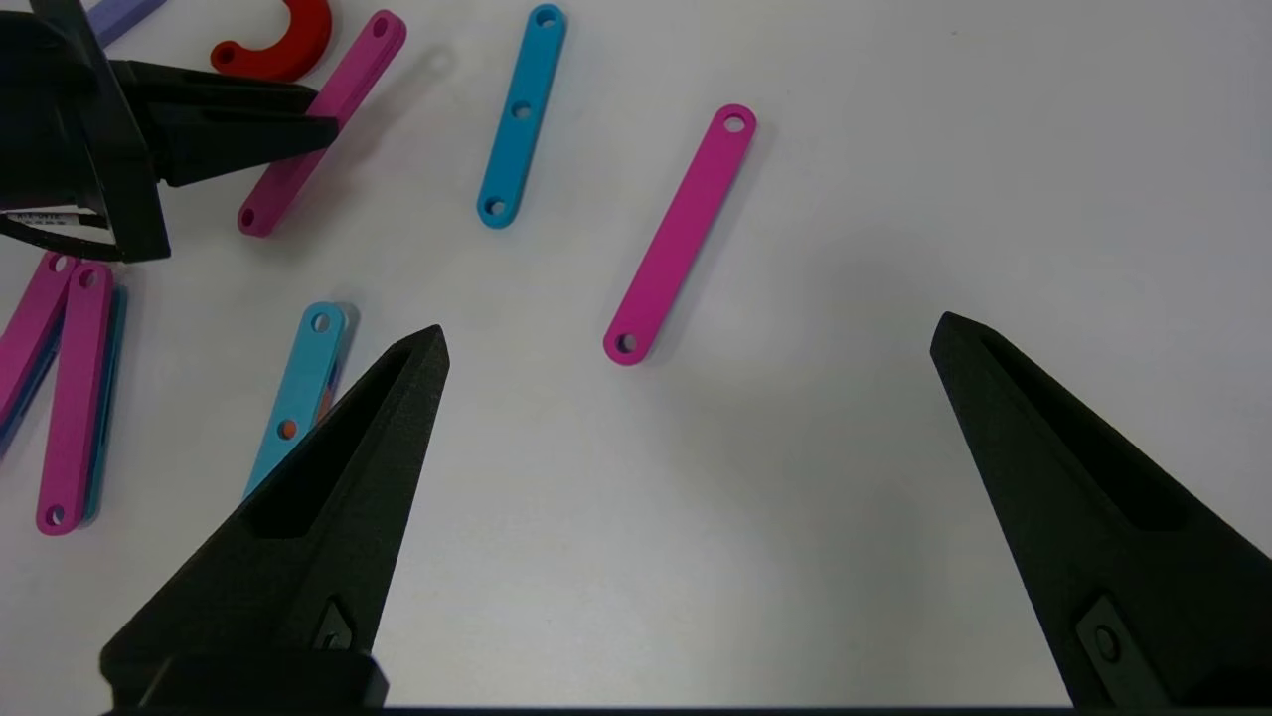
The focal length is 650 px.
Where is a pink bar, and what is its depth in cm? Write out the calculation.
Location: (647, 304)
Opposite edges: (618, 362), (745, 107)
Span in the image = √((745 − 618)² + (362 − 107)²) = 285 px
Physical span ≈ 13.0 cm
Distance = focal length × physical span ÷ span in the image = 650 × 13.0 ÷ 285 = 29.6 cm
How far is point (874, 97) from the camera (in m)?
0.30
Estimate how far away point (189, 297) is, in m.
0.32
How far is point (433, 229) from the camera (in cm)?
31.0
